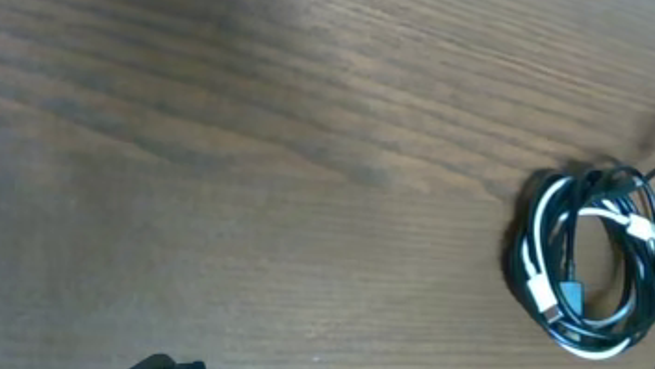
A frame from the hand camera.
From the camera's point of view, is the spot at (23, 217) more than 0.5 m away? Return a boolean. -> False
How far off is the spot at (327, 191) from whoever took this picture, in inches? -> Approx. 11.6 in
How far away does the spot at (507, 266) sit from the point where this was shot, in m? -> Approx. 0.320 m
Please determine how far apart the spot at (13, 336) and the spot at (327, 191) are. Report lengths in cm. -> Approx. 13.6 cm
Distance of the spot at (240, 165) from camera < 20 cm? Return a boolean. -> False
